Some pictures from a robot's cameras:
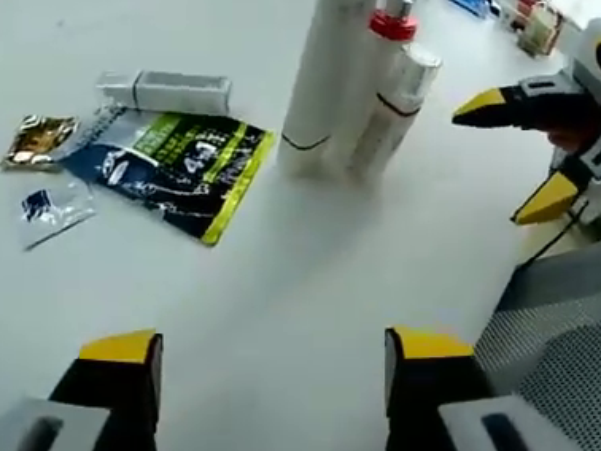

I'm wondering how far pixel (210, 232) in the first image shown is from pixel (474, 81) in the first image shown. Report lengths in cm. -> The distance separating pixel (474, 81) in the first image shown and pixel (210, 232) in the first image shown is roughly 50.6 centimeters.
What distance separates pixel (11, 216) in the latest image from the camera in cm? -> The camera's distance to pixel (11, 216) in the latest image comes out to 18.3 centimeters.
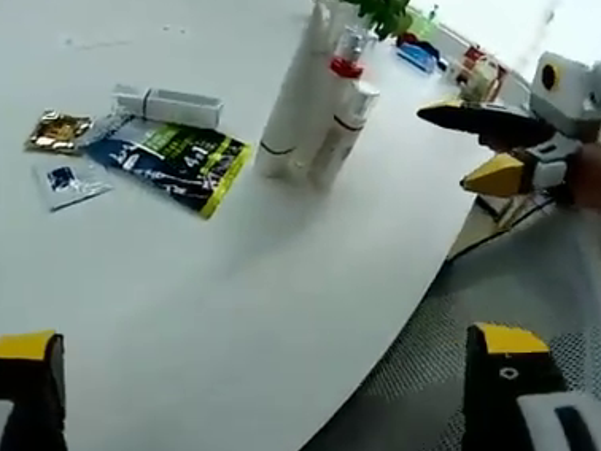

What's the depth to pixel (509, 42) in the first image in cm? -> Pixel (509, 42) in the first image lies at roughly 77.7 centimeters from the camera.
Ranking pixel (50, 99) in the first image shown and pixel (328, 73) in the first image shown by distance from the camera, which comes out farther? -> Given pixel (50, 99) in the first image shown and pixel (328, 73) in the first image shown, the farther one from the lens is pixel (50, 99) in the first image shown.
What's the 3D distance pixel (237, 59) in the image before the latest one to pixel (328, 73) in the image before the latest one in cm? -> distance from pixel (237, 59) in the image before the latest one to pixel (328, 73) in the image before the latest one is roughly 20.2 centimeters
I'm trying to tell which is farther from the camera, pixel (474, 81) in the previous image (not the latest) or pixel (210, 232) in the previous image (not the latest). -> Between pixel (474, 81) in the previous image (not the latest) and pixel (210, 232) in the previous image (not the latest), the object deeper in the scene is pixel (474, 81) in the previous image (not the latest).
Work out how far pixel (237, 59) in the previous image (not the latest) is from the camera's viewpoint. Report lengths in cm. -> The distance from the camera to pixel (237, 59) in the previous image (not the latest) is 34.2 centimeters.
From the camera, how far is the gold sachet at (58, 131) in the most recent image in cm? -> The depth of the gold sachet at (58, 131) in the most recent image is 26.6 centimeters.
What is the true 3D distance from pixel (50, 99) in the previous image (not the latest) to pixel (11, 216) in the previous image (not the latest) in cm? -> From pixel (50, 99) in the previous image (not the latest) to pixel (11, 216) in the previous image (not the latest) it is 14.2 centimeters.
